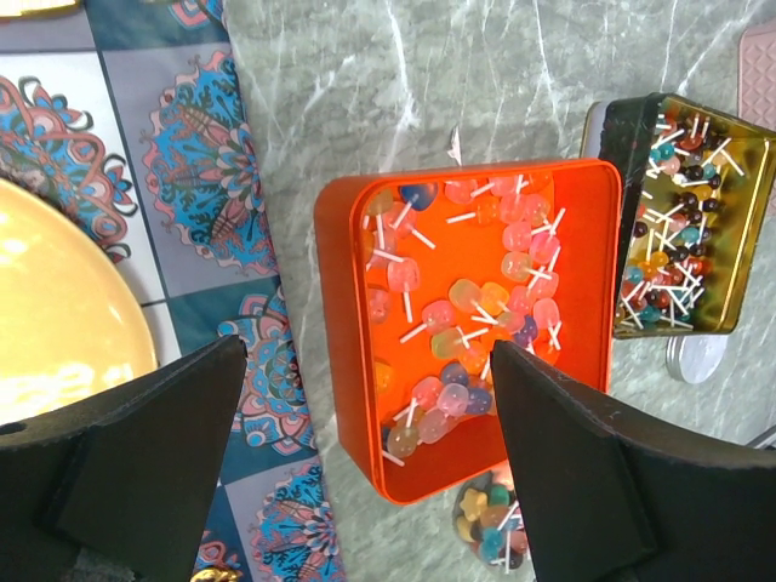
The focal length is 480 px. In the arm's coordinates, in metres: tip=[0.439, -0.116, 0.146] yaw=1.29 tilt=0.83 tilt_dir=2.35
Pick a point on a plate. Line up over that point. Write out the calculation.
Plate: pixel (76, 340)
Spot straight below the gripper: (268, 288)
Offset right in the picture ~ -0.091 m
Offset up in the picture ~ -0.018 m
Picture right, in the arm's axes = (cos(yaw), sin(yaw)) = (cos(1.29), sin(1.29)) = (0.277, 0.961)
Picture up, in the arm's axes = (-sin(yaw), cos(yaw)) = (-0.961, 0.277)
Move = offset right * picture right + offset up * picture up = -0.091 * (0.277, 0.961) + (-0.018) * (-0.961, 0.277) = (-0.008, -0.092) m
Goal = tip + move = (0.439, -0.116) + (-0.008, -0.092) = (0.431, -0.208) m
Distance to move = sqrt((-0.008)**2 + (-0.092)**2) = 0.092 m
Lined up to begin with (within 0.02 m)? 0.092 >= 0.02, so no
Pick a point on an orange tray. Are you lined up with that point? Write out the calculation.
Orange tray: pixel (469, 251)
Spot straight below the gripper: (268, 288)
Offset right in the picture ~ 0.136 m
Offset up in the picture ~ 0.015 m
Picture right, in the arm's axes = (cos(yaw), sin(yaw)) = (cos(1.29), sin(1.29)) = (0.277, 0.961)
Picture up, in the arm's axes = (-sin(yaw), cos(yaw)) = (-0.961, 0.277)
Move = offset right * picture right + offset up * picture up = 0.136 * (0.277, 0.961) + 0.015 * (-0.961, 0.277) = (0.023, 0.135) m
Goal = tip + move = (0.439, -0.116) + (0.023, 0.135) = (0.462, 0.019) m
Distance to move = sqrt(0.023**2 + 0.135**2) = 0.137 m
Lined up (within 0.02 m)? 0.137 >= 0.02, so no
